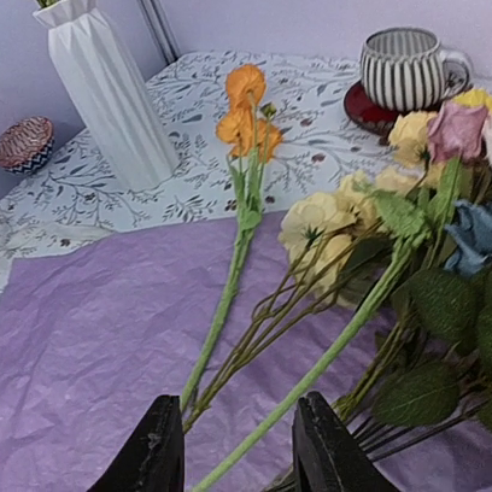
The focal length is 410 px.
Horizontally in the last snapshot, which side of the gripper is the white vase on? left
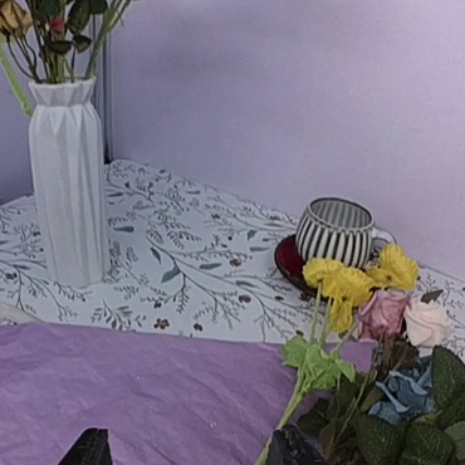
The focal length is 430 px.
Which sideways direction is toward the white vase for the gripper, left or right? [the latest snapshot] left
